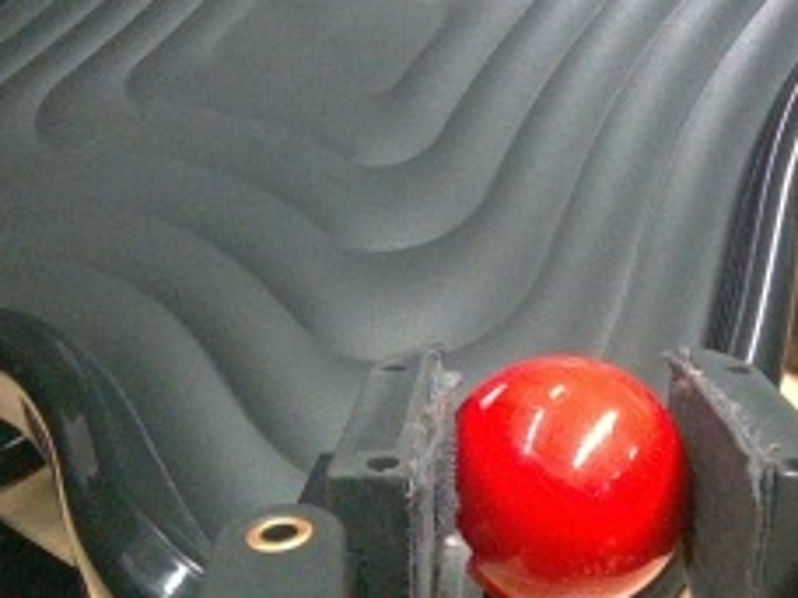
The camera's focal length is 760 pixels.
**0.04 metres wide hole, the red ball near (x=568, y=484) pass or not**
Yep.

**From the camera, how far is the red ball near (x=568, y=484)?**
0.089 metres or so.

